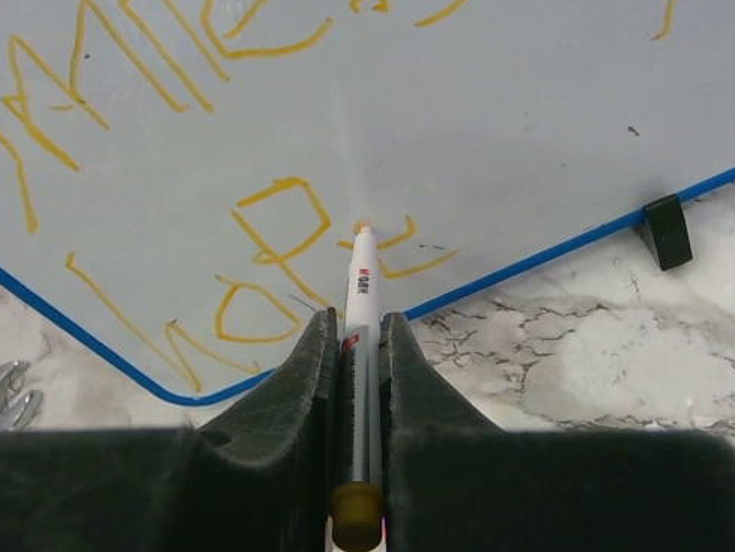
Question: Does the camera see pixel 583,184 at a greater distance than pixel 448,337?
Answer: no

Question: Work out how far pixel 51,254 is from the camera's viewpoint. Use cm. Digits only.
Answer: 21.6

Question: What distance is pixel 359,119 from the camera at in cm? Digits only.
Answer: 18.5

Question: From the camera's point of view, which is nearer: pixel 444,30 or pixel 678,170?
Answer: pixel 444,30

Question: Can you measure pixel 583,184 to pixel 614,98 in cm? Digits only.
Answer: 3.3

